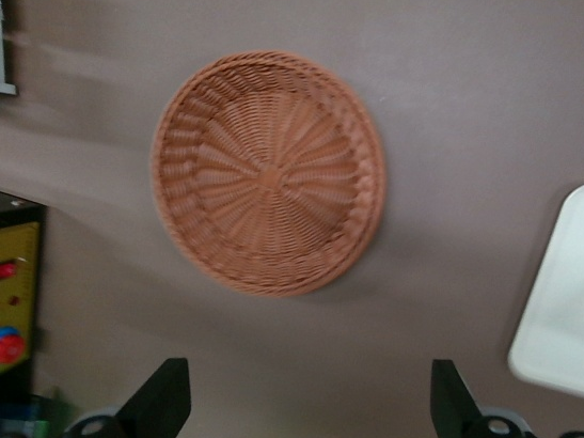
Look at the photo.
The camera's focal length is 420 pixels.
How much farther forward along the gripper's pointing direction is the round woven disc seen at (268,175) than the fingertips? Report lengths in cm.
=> About 38.9 cm.
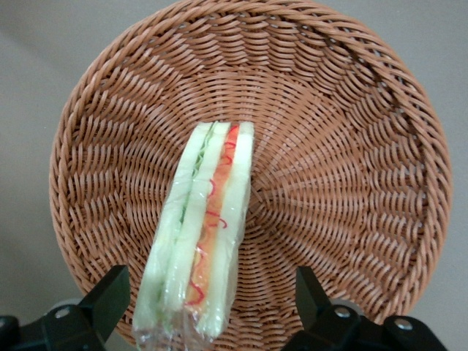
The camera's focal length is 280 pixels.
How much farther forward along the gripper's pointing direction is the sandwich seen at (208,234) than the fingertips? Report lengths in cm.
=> About 0.6 cm.
